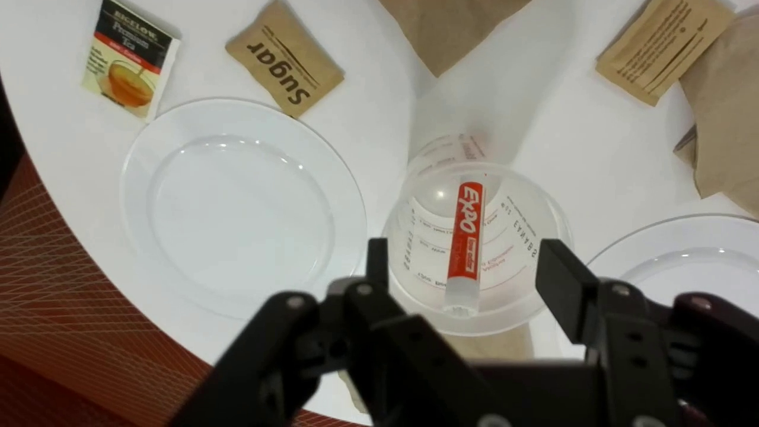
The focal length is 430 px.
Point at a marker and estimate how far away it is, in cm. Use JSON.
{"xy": [466, 233], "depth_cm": 24.2}
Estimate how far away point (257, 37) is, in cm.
26.8
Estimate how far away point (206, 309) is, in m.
0.371
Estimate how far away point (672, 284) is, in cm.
33.8
